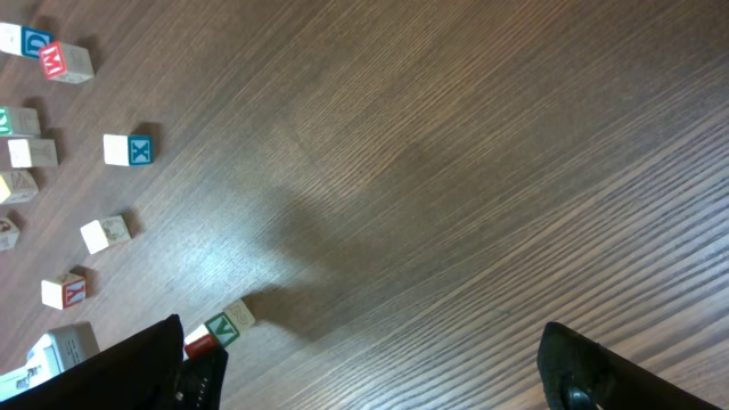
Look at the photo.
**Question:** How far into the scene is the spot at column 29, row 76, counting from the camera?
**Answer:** 42.4 centimeters.

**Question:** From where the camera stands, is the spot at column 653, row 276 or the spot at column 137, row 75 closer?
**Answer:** The spot at column 653, row 276, I think.

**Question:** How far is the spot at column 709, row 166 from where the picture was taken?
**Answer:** It's about 25.9 centimeters away.

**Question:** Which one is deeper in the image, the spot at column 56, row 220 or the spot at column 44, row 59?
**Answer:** The more distant is the spot at column 56, row 220.

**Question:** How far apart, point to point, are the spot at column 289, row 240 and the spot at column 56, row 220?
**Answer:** Close to 31.4 centimeters.

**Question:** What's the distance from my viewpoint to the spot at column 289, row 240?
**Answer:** 35.8 centimeters, roughly.

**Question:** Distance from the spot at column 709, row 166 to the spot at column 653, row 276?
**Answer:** That's roughly 8.7 centimeters.

